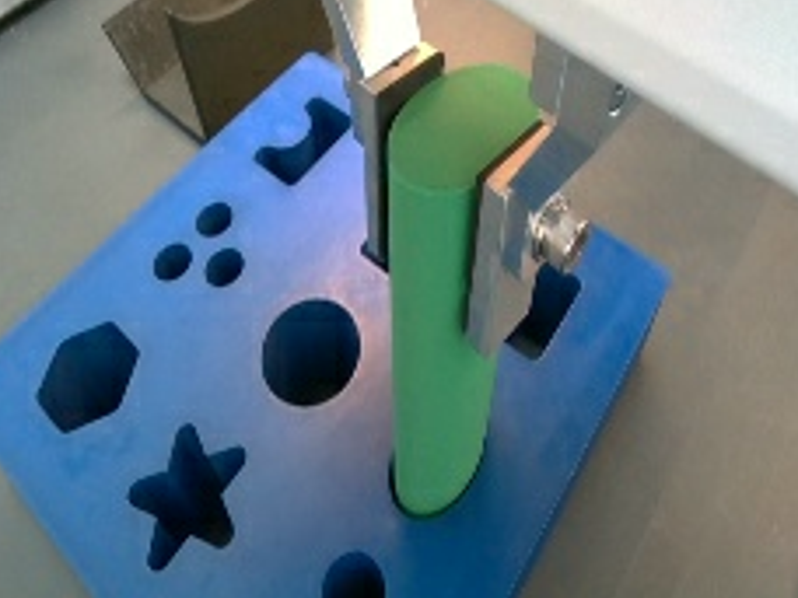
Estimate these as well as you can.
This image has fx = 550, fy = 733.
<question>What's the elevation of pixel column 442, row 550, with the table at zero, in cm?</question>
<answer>It's 5.0 cm up.</answer>
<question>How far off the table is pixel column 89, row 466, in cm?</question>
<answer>Its height is 5.0 cm.</answer>
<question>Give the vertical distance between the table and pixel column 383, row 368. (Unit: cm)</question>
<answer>Its height is 5.0 cm.</answer>
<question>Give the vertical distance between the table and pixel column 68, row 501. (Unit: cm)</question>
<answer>It's 5.0 cm up.</answer>
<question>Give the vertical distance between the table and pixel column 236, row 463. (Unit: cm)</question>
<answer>It's 4.3 cm up.</answer>
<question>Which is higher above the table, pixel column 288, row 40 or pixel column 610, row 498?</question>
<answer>Pixel column 288, row 40 is higher.</answer>
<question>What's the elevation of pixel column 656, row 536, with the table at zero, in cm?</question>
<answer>Its height is 0.0 cm.</answer>
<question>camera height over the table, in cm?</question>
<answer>The camera is at 24.2 cm.</answer>
